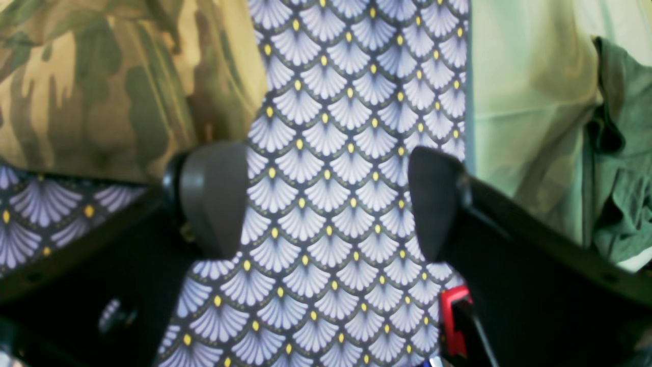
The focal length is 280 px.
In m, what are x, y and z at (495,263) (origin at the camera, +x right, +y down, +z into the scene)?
(0.039, 0.019, 0.065)

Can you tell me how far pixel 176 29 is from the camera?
15.3cm

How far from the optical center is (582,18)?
330 millimetres

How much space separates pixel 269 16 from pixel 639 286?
0.202 metres

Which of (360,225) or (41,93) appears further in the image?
(360,225)

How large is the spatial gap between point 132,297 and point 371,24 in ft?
0.703

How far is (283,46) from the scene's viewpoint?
0.183 metres

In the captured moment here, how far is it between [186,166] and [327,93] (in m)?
0.141

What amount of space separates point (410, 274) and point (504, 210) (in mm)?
173

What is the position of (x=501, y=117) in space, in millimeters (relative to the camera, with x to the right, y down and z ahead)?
(162, -61, 256)

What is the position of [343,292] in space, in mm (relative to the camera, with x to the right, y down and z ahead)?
(12, 80, 205)

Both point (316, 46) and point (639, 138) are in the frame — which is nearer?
point (316, 46)

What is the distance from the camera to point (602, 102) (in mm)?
302

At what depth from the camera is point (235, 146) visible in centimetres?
8.9

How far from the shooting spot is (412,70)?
8.48 inches

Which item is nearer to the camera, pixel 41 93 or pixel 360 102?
pixel 41 93

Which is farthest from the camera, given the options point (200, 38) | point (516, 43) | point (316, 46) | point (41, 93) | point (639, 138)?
point (639, 138)

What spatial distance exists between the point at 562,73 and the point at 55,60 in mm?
404

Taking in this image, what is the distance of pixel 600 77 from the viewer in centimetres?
30.2

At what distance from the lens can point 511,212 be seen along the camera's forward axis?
0.066m

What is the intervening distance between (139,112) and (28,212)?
0.076 metres

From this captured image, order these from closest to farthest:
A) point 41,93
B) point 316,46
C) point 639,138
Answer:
point 41,93 < point 316,46 < point 639,138

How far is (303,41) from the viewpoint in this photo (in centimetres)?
18.7
